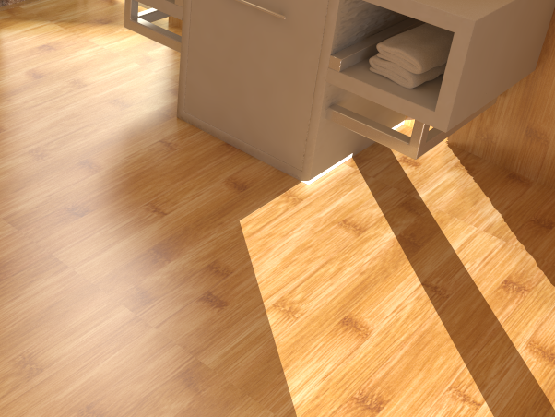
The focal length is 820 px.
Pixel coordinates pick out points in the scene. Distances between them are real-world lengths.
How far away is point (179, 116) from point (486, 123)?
0.87 m

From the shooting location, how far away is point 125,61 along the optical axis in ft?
8.70

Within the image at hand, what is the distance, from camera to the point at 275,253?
1.91 m

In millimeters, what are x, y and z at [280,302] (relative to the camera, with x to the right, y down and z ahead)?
(6, 200, 1778)

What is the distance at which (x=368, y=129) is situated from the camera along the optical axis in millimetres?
2012

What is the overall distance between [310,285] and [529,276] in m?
0.53

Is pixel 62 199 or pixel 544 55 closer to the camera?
pixel 62 199

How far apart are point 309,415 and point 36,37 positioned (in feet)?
5.81

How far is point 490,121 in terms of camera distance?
2333 millimetres

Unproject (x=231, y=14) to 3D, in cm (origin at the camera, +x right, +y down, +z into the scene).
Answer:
(-12, -50, 209)

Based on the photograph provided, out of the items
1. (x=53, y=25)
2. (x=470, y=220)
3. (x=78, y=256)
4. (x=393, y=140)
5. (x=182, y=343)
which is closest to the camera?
(x=182, y=343)

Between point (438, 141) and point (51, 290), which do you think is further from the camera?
point (438, 141)

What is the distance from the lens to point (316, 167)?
2.16 metres

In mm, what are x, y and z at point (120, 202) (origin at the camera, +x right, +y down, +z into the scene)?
(-388, -14, 2002)

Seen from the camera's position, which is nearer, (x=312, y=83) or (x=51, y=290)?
(x=51, y=290)

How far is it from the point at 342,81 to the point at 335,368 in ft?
2.29

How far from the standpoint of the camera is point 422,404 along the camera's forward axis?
1594mm

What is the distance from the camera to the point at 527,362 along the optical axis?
1726 mm

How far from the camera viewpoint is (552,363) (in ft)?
5.68

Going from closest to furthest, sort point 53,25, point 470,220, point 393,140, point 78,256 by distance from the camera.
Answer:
point 78,256 < point 393,140 < point 470,220 < point 53,25

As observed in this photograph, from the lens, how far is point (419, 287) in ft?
6.17

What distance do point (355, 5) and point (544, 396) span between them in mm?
954

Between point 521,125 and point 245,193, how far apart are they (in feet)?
2.59
